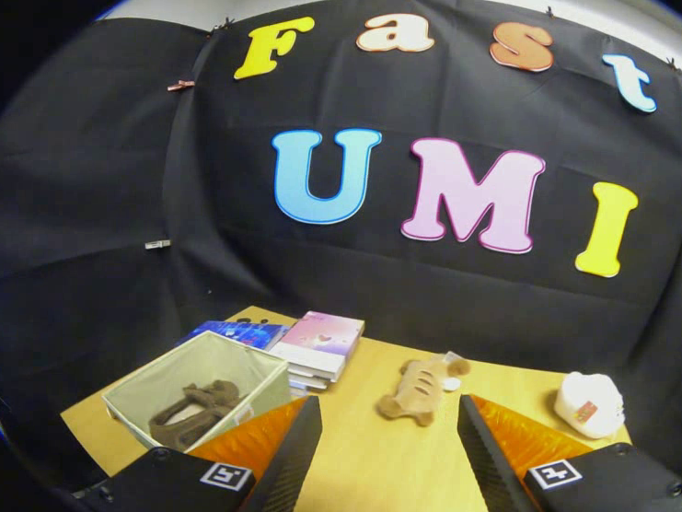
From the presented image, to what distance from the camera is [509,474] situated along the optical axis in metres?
0.059

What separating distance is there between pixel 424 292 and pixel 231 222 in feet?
2.393

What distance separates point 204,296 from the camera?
3.819ft

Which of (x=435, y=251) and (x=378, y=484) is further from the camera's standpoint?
(x=435, y=251)

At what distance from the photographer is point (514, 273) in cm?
68.5

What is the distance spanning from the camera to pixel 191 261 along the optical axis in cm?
113.5

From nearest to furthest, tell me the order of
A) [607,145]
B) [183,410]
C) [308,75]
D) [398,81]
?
[183,410] → [607,145] → [398,81] → [308,75]

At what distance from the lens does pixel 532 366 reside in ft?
2.276

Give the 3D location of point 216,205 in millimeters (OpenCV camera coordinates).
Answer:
(-478, -224, 1074)

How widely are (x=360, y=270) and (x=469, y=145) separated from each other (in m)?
0.500

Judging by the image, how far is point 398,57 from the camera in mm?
699

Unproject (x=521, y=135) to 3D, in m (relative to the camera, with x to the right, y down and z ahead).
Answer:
(0.438, -0.370, 0.615)

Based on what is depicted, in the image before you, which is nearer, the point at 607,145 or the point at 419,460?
the point at 419,460

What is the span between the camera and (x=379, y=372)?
659 millimetres

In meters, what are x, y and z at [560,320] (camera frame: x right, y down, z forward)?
(0.592, 0.191, 0.644)

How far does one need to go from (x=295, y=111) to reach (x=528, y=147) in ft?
2.287

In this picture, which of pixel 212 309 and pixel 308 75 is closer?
pixel 308 75

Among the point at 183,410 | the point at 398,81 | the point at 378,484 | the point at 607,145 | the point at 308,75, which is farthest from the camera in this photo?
the point at 308,75

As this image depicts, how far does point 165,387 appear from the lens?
1.375ft

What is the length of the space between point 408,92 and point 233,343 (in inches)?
32.19

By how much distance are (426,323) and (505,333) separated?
0.758 ft

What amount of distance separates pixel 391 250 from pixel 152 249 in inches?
36.41

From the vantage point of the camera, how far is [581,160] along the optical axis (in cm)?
55.8
